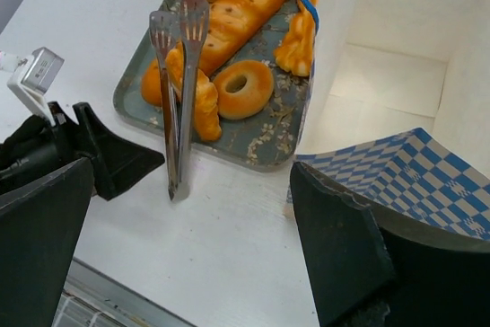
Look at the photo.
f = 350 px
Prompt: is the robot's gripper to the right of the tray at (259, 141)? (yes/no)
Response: No.

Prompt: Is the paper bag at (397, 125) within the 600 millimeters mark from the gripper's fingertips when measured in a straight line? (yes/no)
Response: Yes.

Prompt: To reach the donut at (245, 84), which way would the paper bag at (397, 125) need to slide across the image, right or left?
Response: left

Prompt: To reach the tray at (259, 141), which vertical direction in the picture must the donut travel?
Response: down

